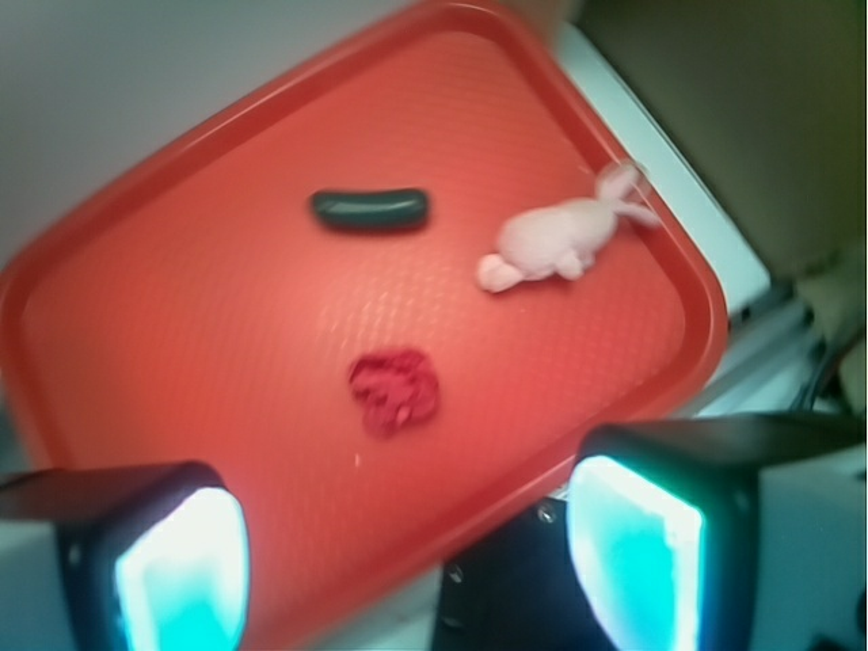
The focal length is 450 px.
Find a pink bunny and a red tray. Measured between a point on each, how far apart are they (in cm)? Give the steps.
Pink bunny: at (544, 243), depth ≈ 24.1 cm
Red tray: at (187, 319), depth ≈ 27.9 cm
Difference in the image plane ≈ 21.7 cm
Depth difference = 27.9 - 24.1 = 3.8 cm
Straight-line distance = √(difference in the image plane² + depth difference²) = √(21.7² + 3.8²) = 22.0 cm
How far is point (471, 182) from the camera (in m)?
0.282
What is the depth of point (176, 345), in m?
0.277
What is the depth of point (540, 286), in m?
0.272
